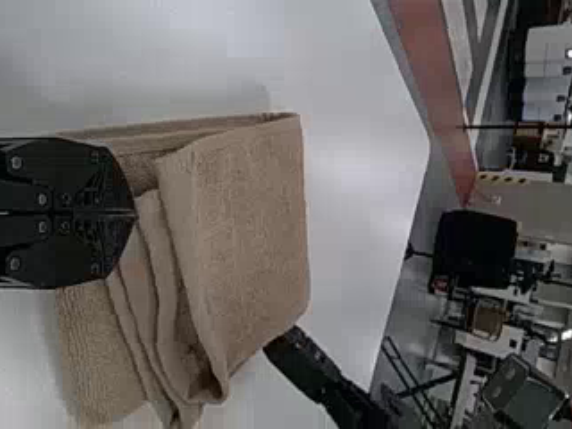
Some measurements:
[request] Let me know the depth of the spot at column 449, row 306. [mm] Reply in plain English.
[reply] The spot at column 449, row 306 sits 5547 mm from the camera.
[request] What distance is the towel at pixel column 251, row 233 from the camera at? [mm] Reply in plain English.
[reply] The z-distance from the camera to the towel at pixel column 251, row 233 is 283 mm.
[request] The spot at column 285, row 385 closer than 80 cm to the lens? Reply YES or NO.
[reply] YES
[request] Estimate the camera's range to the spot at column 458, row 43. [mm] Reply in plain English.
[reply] The z-distance from the camera to the spot at column 458, row 43 is 4106 mm.
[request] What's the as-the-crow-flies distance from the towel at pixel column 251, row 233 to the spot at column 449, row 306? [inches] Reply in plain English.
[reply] The 3D distance between the towel at pixel column 251, row 233 and the spot at column 449, row 306 comes to 231.8 in.
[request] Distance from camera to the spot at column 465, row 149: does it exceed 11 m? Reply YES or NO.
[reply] NO
